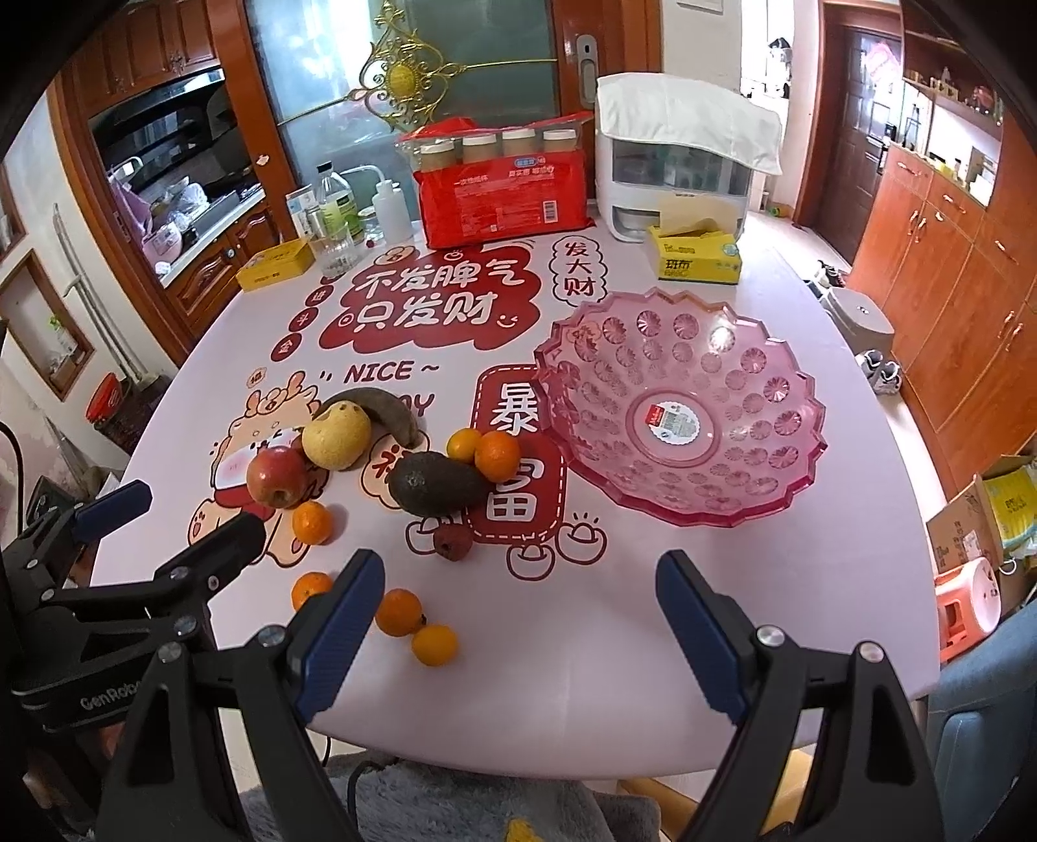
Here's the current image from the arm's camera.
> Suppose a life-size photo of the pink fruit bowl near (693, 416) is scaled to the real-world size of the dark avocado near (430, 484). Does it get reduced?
yes
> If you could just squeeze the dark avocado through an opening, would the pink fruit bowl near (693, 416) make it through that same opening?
no
